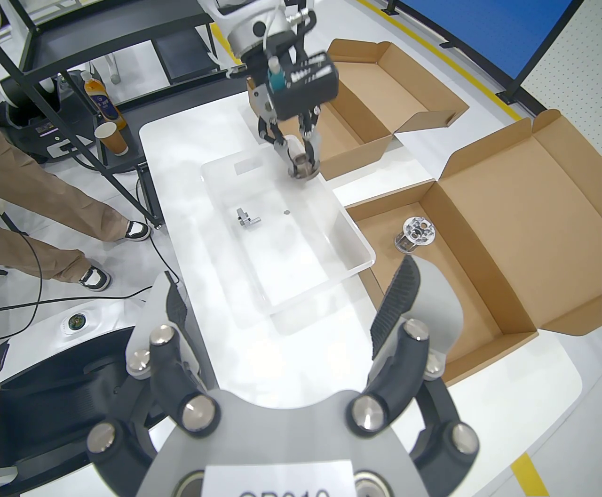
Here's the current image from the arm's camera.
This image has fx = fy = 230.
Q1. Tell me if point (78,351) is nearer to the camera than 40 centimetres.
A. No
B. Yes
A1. A. No

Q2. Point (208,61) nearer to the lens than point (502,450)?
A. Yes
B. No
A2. B. No

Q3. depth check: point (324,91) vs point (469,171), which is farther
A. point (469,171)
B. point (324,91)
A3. A. point (469,171)

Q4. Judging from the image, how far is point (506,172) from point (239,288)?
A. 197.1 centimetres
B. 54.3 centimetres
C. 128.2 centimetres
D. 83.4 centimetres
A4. B. 54.3 centimetres

